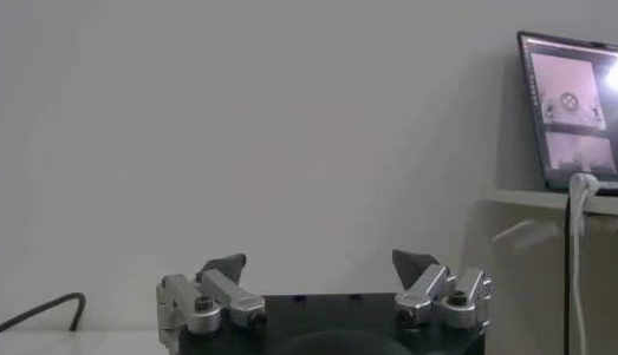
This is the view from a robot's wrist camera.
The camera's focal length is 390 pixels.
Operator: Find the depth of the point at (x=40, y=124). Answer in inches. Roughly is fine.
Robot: 20 inches
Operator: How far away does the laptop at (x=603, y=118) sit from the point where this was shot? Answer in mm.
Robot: 620 millimeters
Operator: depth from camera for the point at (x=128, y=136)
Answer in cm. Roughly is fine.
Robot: 53 centimeters
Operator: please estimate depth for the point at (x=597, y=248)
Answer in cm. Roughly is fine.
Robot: 51 centimeters
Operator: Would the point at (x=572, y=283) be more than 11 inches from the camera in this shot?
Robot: yes
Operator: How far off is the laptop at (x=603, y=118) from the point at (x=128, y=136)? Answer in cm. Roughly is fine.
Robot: 73 centimeters
